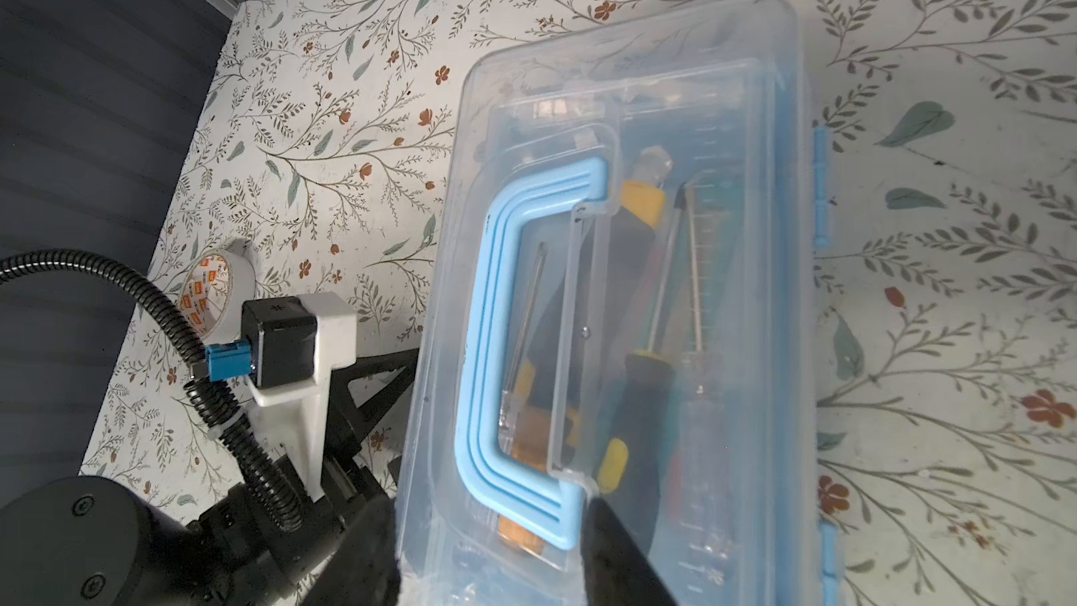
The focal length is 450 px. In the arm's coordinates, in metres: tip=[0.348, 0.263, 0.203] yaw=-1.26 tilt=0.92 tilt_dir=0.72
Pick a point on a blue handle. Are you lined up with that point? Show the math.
Blue handle: pixel (479, 363)
Going straight down, the gripper lands at: (640, 471)
Offset right in the picture ≈ -0.036 m
Offset up in the picture ≈ 0.044 m
Picture right, in the arm's axes = (cos(yaw), sin(yaw)) = (cos(-1.26), sin(-1.26)) = (0.306, -0.952)
Picture up, in the arm's axes = (-sin(yaw), cos(yaw)) = (0.952, 0.306)
Move = offset right * picture right + offset up * picture up = -0.036 * (0.306, -0.952) + 0.044 * (0.952, 0.306) = (0.031, 0.048) m
New position = tip + move = (0.348, 0.263) + (0.031, 0.048) = (0.379, 0.311) m
Distance to move = sqrt(0.031^2 + 0.048^2) = 0.057 m
Lined up (within 0.02 m)? 0.057 >= 0.02, so no
